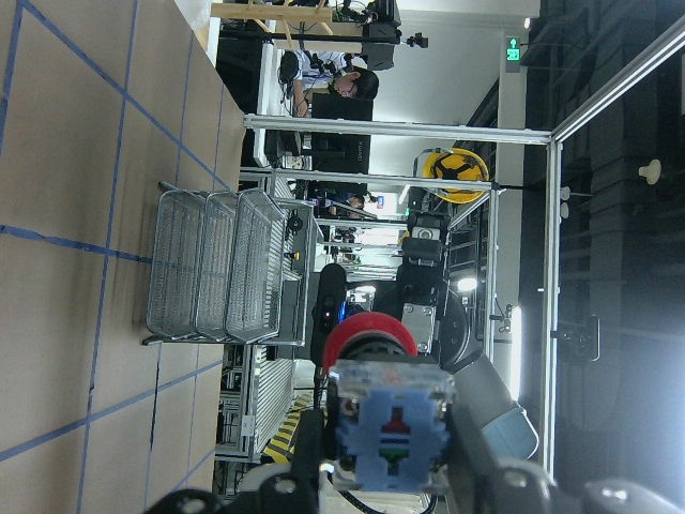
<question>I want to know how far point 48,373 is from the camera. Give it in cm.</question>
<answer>About 60.5 cm.</answer>
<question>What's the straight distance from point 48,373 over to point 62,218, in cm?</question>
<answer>About 18.9 cm.</answer>
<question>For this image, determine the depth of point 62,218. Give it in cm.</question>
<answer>About 61.0 cm.</answer>
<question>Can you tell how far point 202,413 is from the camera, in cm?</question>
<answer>About 126.0 cm.</answer>
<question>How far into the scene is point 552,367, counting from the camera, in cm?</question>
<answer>About 144.6 cm.</answer>
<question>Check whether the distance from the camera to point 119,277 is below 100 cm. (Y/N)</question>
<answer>Y.</answer>
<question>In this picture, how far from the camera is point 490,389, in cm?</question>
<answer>About 45.8 cm.</answer>
